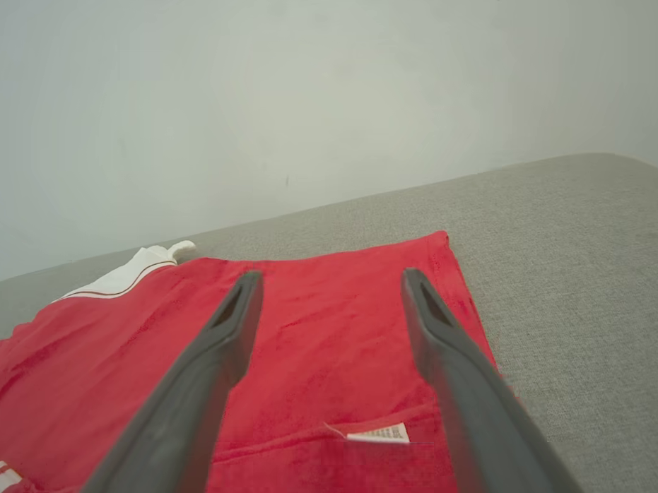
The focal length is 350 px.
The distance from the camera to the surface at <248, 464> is 17.1 centimeters.
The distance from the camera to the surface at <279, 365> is 22.4 centimeters.
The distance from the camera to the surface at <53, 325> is 31.9 centimeters.
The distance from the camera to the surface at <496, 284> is 24.9 centimeters.
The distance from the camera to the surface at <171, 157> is 64.9 centimeters.
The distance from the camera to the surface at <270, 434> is 18.4 centimeters.
